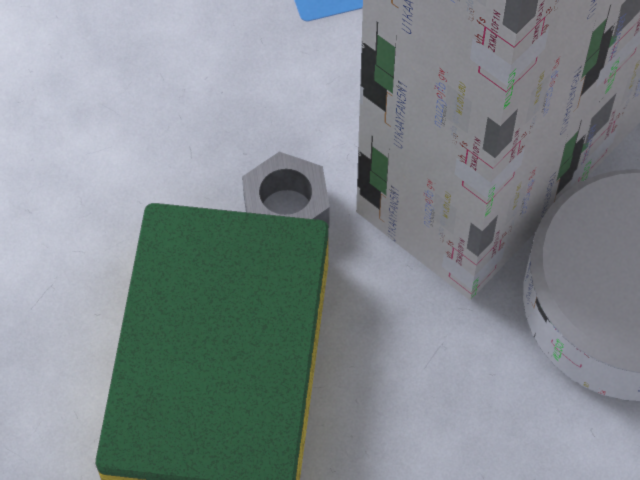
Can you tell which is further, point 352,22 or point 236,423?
point 352,22

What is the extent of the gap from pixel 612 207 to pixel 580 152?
1.03 inches

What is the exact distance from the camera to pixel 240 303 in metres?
0.60

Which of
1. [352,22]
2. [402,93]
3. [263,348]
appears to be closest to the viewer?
[402,93]

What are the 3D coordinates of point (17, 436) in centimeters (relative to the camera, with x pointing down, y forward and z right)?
(7.3, 61.4, -11.3)

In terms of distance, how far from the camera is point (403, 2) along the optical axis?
51.6 centimetres

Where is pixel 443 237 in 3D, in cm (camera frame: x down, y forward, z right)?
(-0.1, 61.6, 4.6)

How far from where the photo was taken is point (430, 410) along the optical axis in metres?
0.62

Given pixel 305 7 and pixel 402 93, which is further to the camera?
pixel 305 7

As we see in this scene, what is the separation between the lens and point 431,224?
2.019 ft

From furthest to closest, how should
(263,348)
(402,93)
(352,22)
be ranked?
(352,22) > (263,348) > (402,93)

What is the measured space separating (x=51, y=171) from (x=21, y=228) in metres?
0.03

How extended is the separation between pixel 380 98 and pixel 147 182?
0.13 metres

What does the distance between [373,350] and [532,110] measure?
0.13m

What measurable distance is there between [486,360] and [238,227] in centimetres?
10.7

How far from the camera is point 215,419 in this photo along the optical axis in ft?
1.91

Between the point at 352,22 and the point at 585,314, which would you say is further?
the point at 352,22

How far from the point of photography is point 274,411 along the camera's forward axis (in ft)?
1.92

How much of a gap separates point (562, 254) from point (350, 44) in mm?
146

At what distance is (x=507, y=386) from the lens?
0.62 metres

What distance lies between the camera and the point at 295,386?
0.59 metres

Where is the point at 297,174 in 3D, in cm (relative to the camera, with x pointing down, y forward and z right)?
(-2.6, 65.0, -0.9)

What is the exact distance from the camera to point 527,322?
0.64 metres
